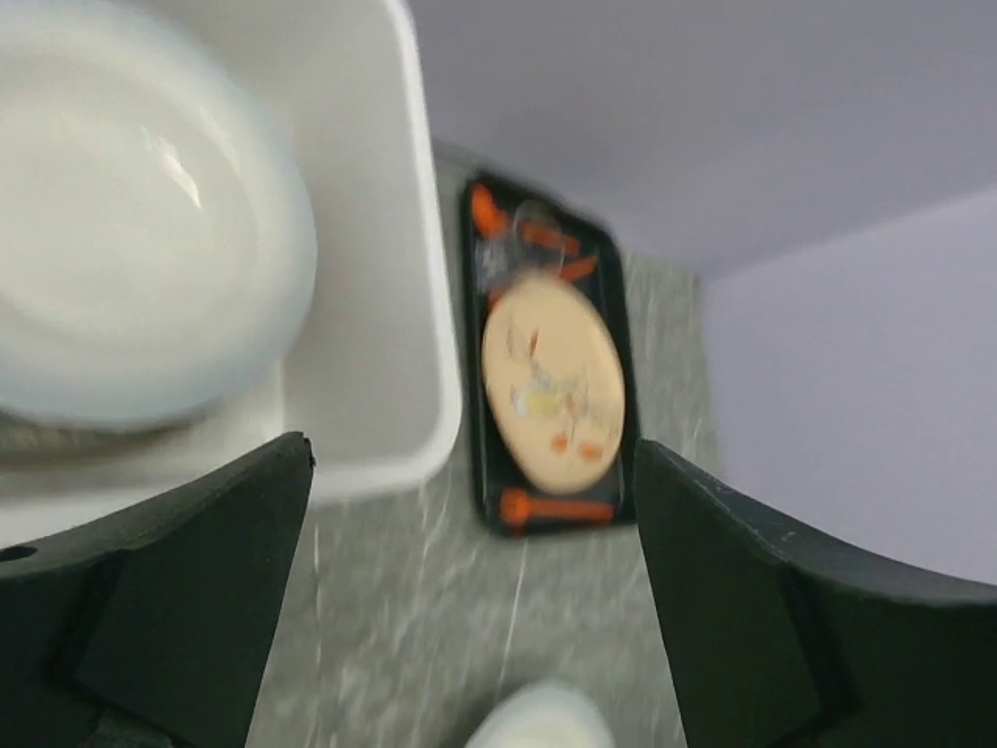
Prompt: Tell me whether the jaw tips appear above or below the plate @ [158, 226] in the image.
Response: Below.

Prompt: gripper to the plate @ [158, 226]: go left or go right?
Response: Left.

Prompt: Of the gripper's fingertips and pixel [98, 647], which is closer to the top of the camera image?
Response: The gripper's fingertips.

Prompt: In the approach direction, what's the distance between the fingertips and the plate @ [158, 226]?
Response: 14.5 cm.

